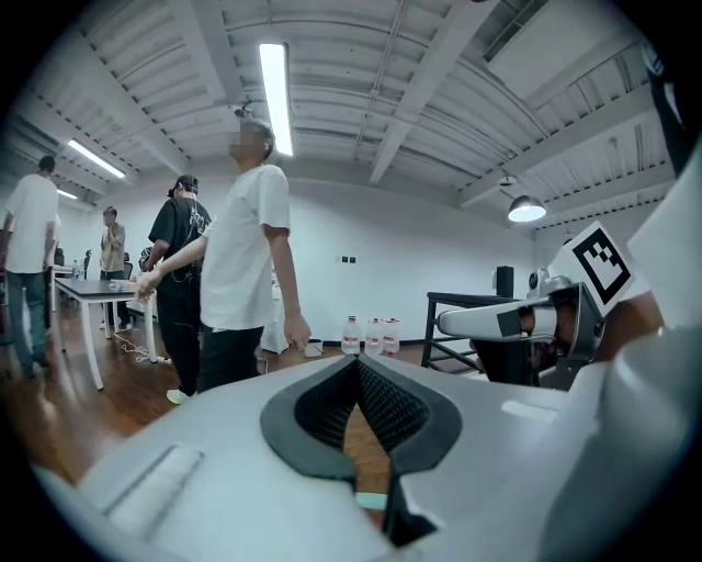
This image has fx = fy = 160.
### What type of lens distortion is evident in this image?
Wide-angle fisheye distortion with dark corners

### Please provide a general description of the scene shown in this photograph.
The photograph shows an indoor room with white walls, a beamed ceiling and a brown floor, viewed over a gripper with dark, textured jaws. Several people are standing on the left side, some of them near a table, while large plastic bottles stand near the far wall. On the right, there is a piece of equipment bearing a black-and-white square marker.

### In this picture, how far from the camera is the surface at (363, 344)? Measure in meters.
About 2.17 meters.

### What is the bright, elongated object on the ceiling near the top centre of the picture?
A rectangular ceiling light

